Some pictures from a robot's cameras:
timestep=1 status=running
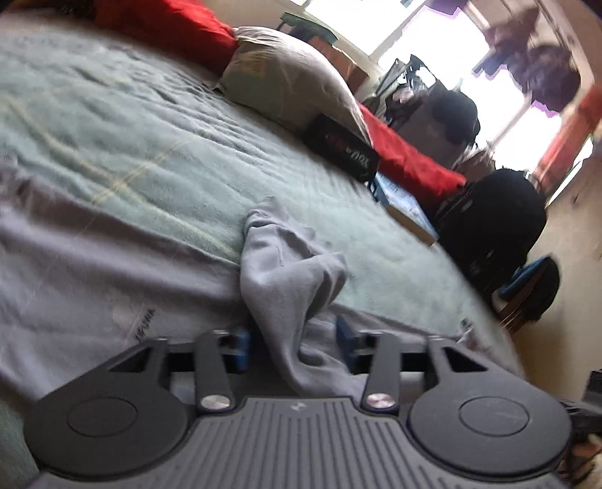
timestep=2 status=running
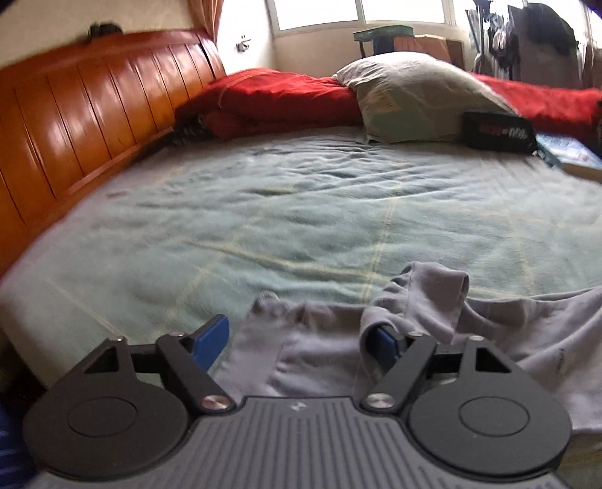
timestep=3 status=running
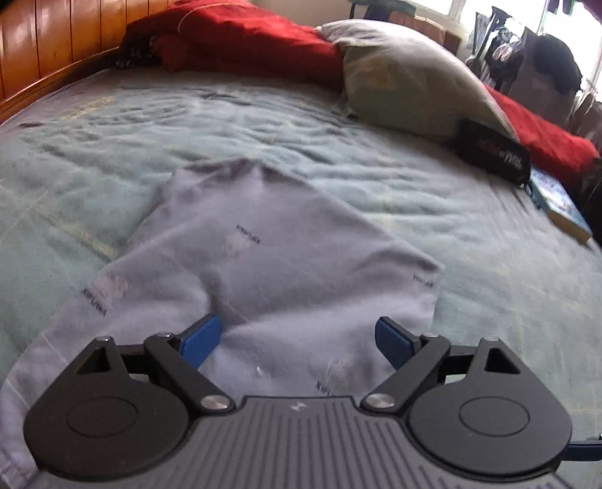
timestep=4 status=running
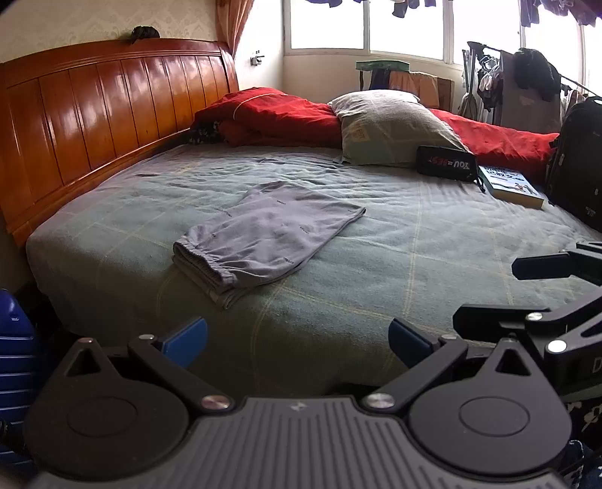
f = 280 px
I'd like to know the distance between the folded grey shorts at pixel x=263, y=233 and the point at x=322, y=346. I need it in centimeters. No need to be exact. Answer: 21
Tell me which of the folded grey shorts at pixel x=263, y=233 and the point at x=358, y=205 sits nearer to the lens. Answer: folded grey shorts at pixel x=263, y=233
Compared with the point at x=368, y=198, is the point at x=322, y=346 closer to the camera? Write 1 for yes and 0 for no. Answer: 1
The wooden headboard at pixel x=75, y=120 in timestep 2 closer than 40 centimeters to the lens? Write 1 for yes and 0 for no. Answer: 0
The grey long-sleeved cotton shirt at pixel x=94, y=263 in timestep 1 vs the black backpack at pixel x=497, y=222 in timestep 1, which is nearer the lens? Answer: grey long-sleeved cotton shirt
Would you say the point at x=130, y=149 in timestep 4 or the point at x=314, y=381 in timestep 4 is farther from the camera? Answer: point at x=130, y=149 in timestep 4
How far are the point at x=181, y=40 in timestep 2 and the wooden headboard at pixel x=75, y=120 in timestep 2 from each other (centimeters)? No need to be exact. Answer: 77
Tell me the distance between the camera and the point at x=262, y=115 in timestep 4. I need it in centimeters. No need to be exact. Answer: 98
